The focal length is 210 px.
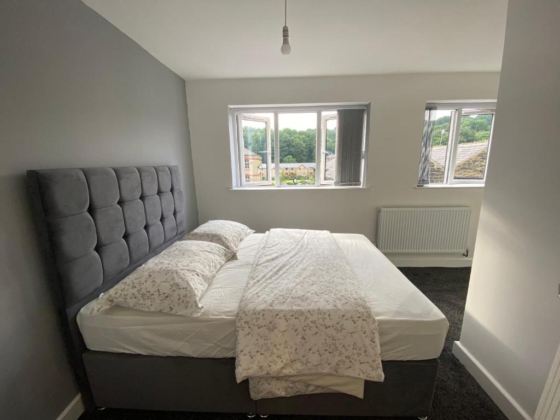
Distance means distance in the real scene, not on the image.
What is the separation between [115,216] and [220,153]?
1.60m

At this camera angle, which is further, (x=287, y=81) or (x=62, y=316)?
(x=287, y=81)

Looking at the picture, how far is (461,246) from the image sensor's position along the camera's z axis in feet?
9.21

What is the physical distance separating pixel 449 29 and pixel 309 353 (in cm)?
245

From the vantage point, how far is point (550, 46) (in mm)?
1016

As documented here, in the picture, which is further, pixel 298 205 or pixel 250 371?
pixel 298 205

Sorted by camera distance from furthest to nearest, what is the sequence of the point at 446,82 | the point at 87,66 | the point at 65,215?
the point at 446,82 → the point at 87,66 → the point at 65,215

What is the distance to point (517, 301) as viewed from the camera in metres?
1.19

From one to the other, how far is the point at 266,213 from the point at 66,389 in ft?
7.15

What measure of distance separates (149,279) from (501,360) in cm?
213

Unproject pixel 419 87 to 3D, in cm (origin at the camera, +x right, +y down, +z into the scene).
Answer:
(165, -144, 251)

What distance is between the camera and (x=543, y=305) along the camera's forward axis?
1.06 meters

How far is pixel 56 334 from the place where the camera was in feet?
3.72

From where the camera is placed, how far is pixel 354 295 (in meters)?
1.21

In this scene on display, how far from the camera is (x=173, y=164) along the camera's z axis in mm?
2240

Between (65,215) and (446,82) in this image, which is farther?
(446,82)

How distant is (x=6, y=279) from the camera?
0.93m

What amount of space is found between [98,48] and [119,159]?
2.27ft

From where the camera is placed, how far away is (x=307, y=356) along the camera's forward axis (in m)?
1.05

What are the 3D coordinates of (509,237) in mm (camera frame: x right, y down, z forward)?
(1329, 160, 1234)

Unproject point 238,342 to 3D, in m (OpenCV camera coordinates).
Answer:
(-0.21, 0.66, 1.07)

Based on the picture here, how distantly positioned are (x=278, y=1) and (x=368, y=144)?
1.81 metres

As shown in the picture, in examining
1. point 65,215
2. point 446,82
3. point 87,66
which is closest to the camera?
point 65,215
